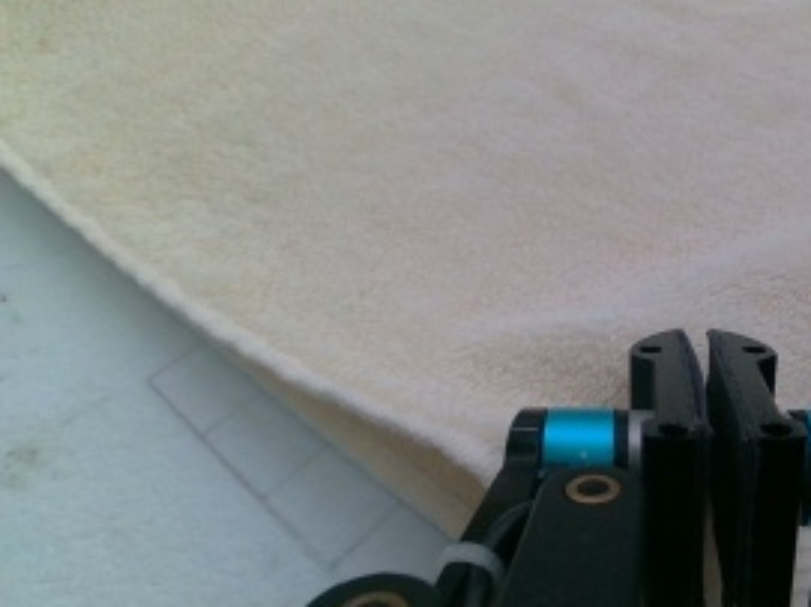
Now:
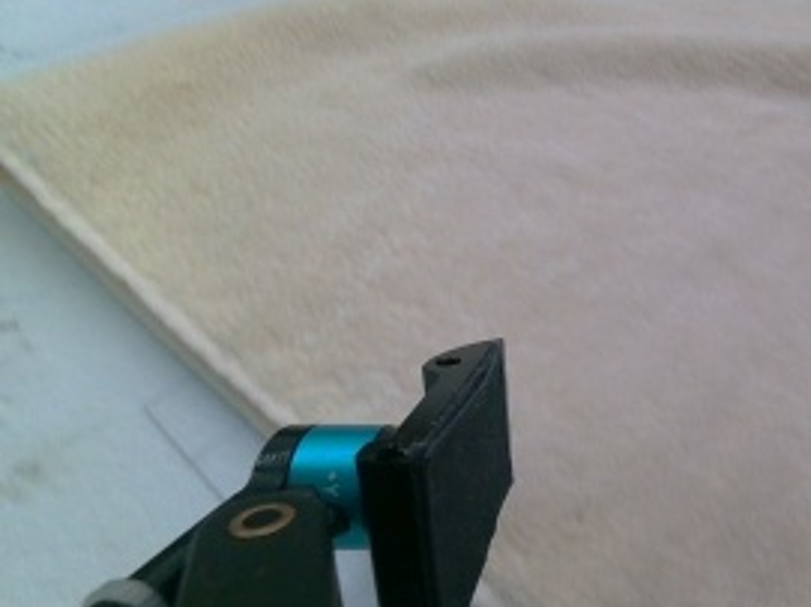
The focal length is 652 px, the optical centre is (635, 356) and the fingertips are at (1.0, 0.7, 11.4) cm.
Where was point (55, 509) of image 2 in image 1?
[56, 497]
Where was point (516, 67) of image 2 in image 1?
out of view
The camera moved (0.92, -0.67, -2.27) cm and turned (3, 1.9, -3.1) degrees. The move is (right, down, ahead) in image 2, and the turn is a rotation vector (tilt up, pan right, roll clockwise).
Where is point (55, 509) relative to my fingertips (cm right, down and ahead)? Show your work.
Same point in image 1: (56, 497)
Lens distortion: small
With the camera's turn undone = (56, 497) rotated by (-3, -1.9, 3.1) degrees = (1, 504)
Shift in x = 1 − 55 = -54 px
Pixels from centre = 1 − 635 = -634 px
Depth = (focal length × move right − pixels from centre × move ahead) ÷ shift = (652 × 0.92 − (-634) × (-2.27)) ÷ (-54) = (599.84 − 1439.18) ÷ (-54) = -839.34 ÷ (-54) = 15.5 cm
Right of the camera = (x − centre x) × depth ÷ focal length = (55 − 635) × 15.5 ÷ 652 = -13.8 cm
Down from the camera = (y − centre y) × depth ÷ focal length = (509 − 356) × 15.5 ÷ 652 = 3.6 cm
Offset = (right, down, depth) − fingertips = (-13.8, 3.6, 15.5) − (1.0, 0.7, 11.4) = (-14.8, 2.9, 4.1) cm
Between the fingers? no
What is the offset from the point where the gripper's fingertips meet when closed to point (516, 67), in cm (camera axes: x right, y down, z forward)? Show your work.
Same point in image 1: out of view, so can't triangulate
Depth by eye ≈ 29.6 cm
Right of the camera = (x − centre x) × depth ÷ focal length = (516 − 635) × 29.6 ÷ 652 = -5.4 cm
Down from the camera = (y − centre y) × depth ÷ focal length = (67 − 356) × 29.6 ÷ 652 = -13.1 cm
Offset = (right, down, depth) − fingertips = (-5.4, -13.1, 29.6) − (1.0, 0.7, 11.4) = (-6.4, -13.8, 18.2) cm
Between the fingers? no
